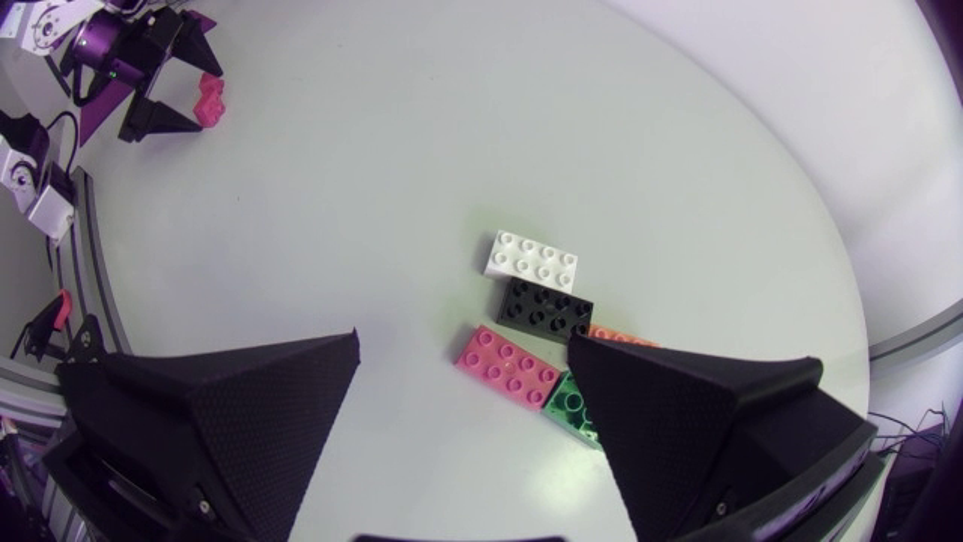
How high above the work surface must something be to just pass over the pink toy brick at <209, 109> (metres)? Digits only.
0.032

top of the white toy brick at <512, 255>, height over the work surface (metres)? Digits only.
0.021

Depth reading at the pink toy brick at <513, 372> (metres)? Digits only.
0.208

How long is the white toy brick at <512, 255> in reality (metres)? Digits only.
0.064

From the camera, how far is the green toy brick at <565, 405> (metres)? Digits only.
0.200

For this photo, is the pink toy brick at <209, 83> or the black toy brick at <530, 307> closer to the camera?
black toy brick

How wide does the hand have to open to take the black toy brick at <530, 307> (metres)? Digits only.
0.035

